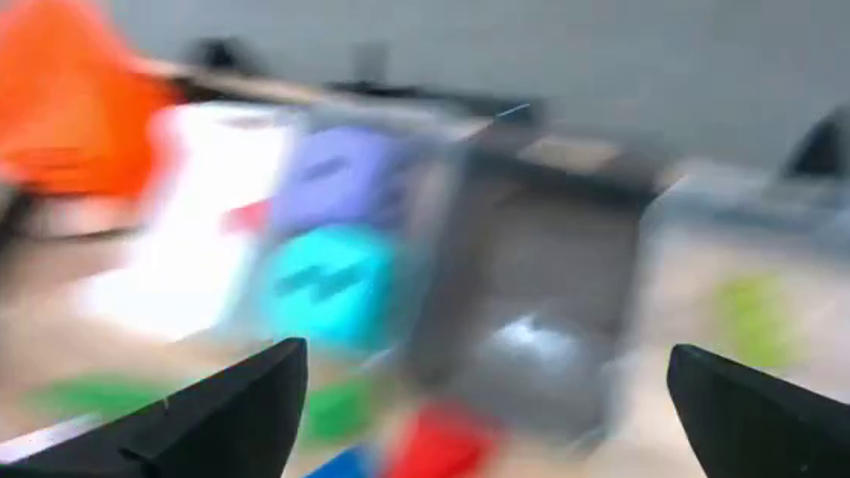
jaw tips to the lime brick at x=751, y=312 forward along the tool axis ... 21.0 centimeters
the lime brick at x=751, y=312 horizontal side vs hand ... right
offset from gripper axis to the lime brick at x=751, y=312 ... right 19.7 centimeters / down 8.4 centimeters
